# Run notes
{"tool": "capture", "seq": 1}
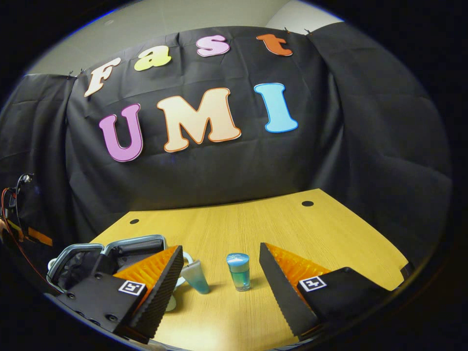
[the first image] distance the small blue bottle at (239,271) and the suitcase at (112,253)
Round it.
Taking depth into account, the small blue bottle at (239,271) and the suitcase at (112,253) are 0.44 m apart.
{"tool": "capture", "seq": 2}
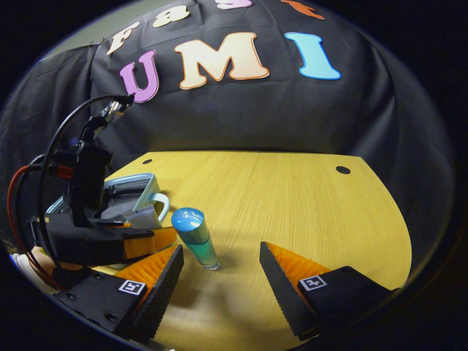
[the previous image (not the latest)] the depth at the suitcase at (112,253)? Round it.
Measured from the camera, the suitcase at (112,253) is 0.33 m away.
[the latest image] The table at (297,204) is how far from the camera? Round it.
In camera coordinates, the table at (297,204) has a depth of 0.35 m.
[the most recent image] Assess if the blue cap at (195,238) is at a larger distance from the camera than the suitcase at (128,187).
No.
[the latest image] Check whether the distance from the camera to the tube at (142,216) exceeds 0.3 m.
No.
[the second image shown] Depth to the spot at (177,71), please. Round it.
The distance from the camera to the spot at (177,71) is 0.51 m.
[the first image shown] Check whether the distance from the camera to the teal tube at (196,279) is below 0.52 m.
Yes.
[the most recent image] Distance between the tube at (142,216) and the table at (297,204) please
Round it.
The straight-line distance between the tube at (142,216) and the table at (297,204) is 0.33 m.
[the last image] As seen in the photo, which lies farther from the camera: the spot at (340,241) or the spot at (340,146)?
Comparing the spot at (340,241) with the spot at (340,146), the object at greater depth is the spot at (340,146).
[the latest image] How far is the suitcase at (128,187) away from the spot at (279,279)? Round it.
The 3D distance between the suitcase at (128,187) and the spot at (279,279) comes to 0.50 m.
